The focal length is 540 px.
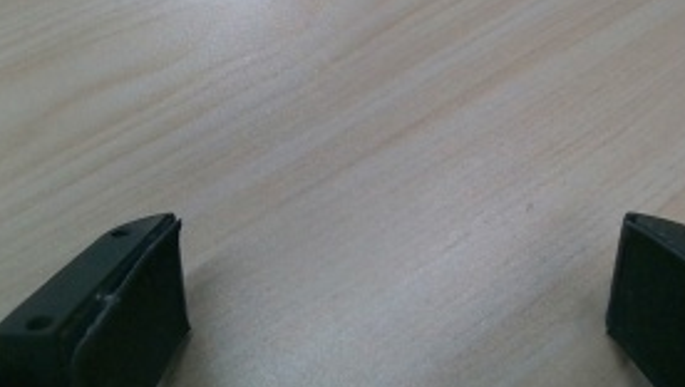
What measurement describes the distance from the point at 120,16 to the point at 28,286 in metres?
0.076

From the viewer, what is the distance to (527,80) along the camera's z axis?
13.5 centimetres

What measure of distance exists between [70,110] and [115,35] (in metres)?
0.025

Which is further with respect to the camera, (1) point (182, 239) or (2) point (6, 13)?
(2) point (6, 13)

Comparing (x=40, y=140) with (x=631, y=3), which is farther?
(x=631, y=3)

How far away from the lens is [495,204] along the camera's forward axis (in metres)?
0.119

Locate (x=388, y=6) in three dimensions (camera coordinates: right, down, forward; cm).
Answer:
(1.2, -5.1, 14.8)

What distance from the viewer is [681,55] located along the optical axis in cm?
13.8

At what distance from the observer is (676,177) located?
0.121 m

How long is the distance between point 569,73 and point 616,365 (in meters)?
0.072

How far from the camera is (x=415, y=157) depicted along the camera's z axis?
12.5 centimetres

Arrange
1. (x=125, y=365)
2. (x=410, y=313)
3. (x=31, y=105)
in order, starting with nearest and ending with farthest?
(x=125, y=365)
(x=410, y=313)
(x=31, y=105)

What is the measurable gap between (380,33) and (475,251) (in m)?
0.064

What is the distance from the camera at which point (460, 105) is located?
131 millimetres

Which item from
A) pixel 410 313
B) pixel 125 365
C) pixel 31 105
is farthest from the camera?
pixel 31 105

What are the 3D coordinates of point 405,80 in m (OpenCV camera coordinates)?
(0.016, -0.028, 0.135)

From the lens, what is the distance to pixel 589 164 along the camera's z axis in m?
0.123

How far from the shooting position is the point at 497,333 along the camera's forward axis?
10.6 centimetres

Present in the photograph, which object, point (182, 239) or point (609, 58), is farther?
point (609, 58)

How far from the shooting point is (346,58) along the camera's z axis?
139mm

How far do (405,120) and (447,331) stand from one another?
5.1cm

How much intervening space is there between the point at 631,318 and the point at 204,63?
4.34 inches

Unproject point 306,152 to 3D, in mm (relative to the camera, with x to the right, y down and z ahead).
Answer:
(-8, -9, 125)
